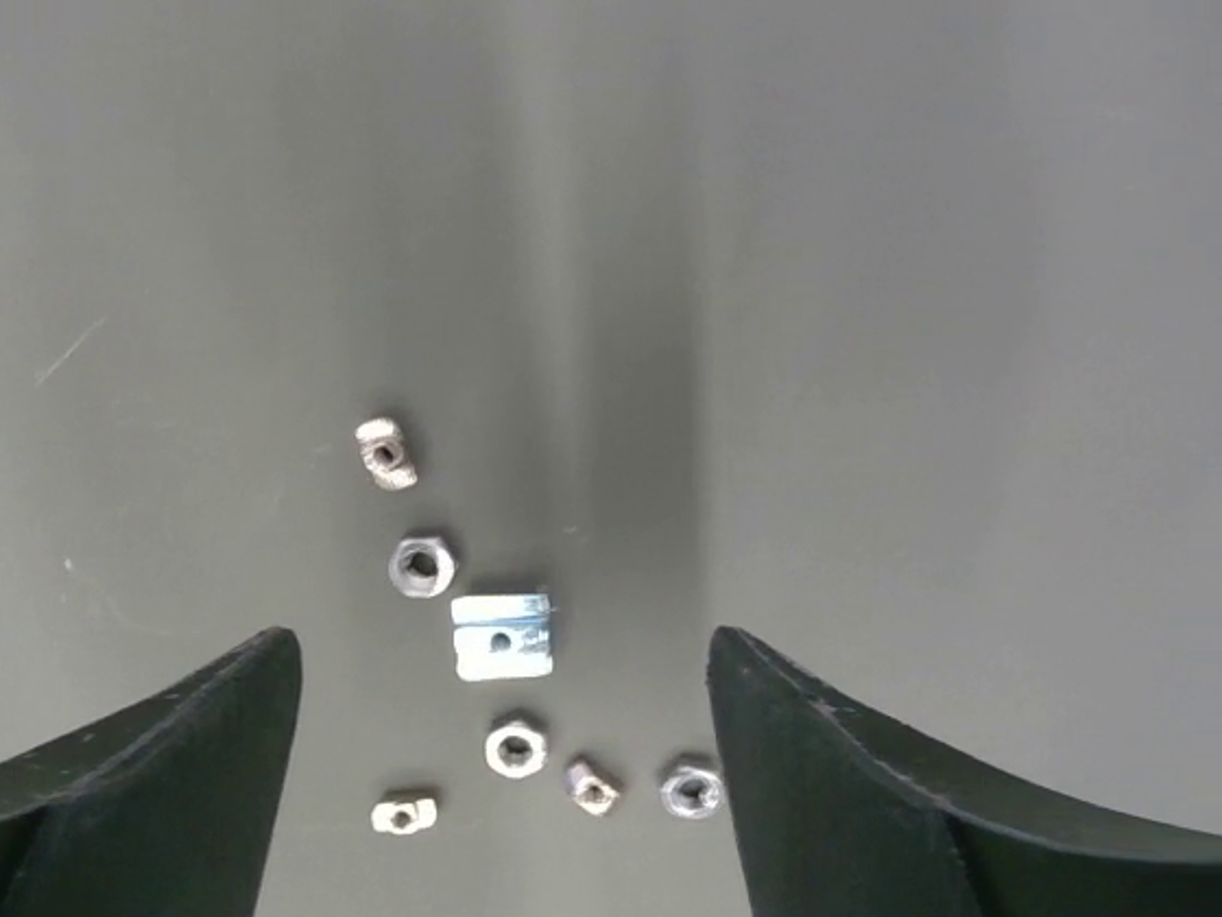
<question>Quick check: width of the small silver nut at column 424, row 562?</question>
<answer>1.5 cm</answer>
